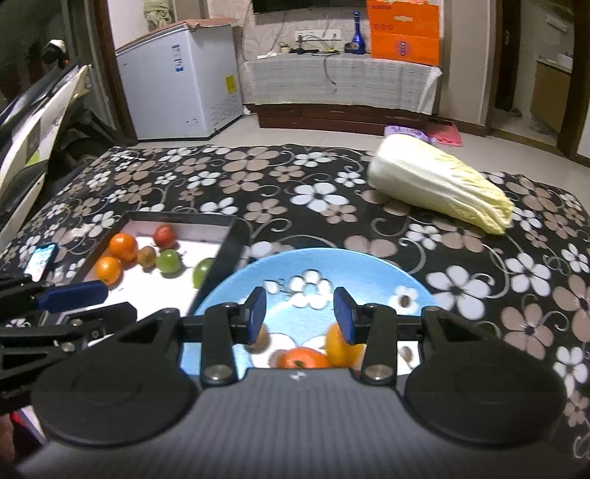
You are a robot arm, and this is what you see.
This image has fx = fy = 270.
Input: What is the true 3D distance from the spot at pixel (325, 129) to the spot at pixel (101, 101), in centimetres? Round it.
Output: 191cm.
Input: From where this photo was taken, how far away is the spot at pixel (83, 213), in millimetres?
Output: 412mm.
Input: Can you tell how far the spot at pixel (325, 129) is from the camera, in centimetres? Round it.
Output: 173cm.
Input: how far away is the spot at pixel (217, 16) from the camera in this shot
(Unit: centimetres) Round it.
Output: 170cm.
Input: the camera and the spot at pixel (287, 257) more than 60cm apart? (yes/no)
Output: No.
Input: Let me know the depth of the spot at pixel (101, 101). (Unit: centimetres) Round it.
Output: 171cm.
